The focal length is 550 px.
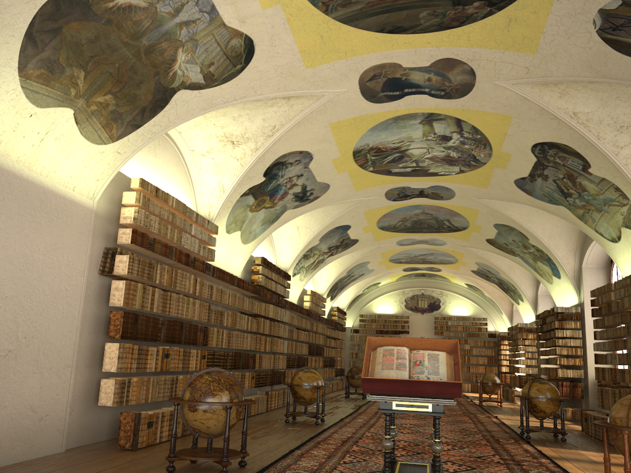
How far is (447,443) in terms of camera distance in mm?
11502

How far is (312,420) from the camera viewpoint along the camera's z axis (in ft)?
49.0

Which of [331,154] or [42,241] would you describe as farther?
[331,154]

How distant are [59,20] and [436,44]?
6.43 m

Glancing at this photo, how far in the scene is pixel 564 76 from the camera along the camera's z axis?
1017 cm

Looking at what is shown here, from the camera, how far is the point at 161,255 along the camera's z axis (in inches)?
431

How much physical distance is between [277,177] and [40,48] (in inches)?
318

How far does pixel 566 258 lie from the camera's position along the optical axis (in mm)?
19476

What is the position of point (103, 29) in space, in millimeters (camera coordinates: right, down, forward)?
(-2981, -3074, 7694)

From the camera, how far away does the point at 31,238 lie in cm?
805

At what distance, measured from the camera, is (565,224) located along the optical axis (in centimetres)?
1869

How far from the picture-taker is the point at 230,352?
578 inches

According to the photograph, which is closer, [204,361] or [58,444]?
[58,444]

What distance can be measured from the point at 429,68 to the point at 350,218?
1038 cm

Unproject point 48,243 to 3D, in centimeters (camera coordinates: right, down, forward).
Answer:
(-412, -6, 842)

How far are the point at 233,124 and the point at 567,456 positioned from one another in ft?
32.3

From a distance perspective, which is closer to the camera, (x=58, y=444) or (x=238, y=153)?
(x=58, y=444)

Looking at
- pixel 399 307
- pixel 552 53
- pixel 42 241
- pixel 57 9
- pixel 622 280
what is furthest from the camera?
pixel 399 307

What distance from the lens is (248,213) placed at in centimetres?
1544

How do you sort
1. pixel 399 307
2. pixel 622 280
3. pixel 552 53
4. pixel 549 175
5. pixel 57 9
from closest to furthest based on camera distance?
pixel 57 9, pixel 552 53, pixel 622 280, pixel 549 175, pixel 399 307

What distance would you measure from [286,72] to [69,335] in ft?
20.3

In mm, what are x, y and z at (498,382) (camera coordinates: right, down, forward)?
(7854, 5821, 23485)

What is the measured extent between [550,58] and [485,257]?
17.6 meters
